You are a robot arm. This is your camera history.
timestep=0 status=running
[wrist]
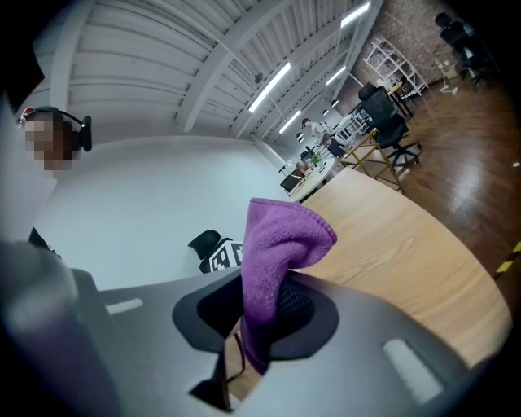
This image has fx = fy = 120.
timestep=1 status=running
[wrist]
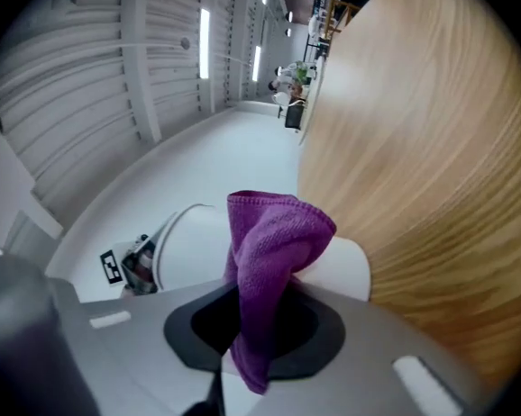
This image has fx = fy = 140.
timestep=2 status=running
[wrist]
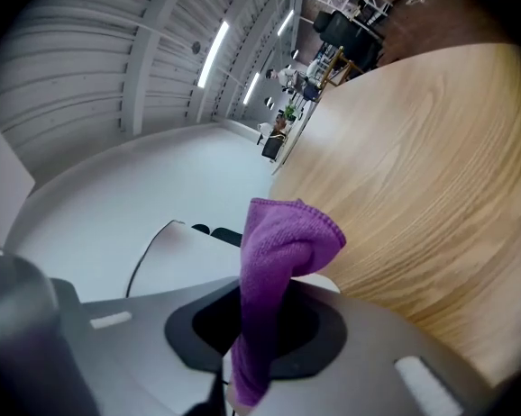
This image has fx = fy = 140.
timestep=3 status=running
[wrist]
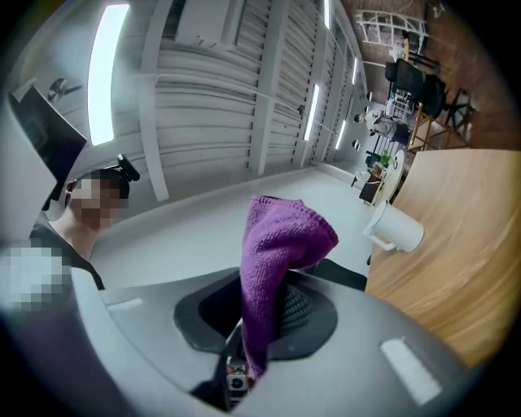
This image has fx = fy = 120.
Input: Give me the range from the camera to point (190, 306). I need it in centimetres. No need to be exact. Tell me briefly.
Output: Estimated at 6 cm.
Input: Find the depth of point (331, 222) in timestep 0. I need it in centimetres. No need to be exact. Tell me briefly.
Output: 67 cm or so.
